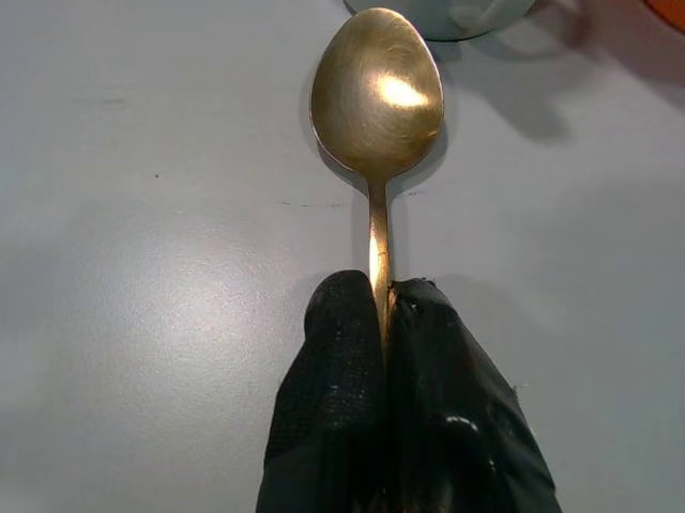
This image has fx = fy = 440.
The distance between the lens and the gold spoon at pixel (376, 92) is 12.0 centimetres.
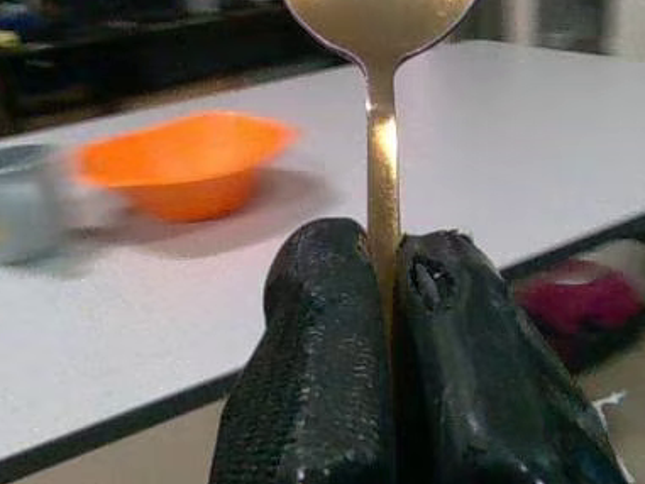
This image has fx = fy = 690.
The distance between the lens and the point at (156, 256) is 51.2 centimetres.
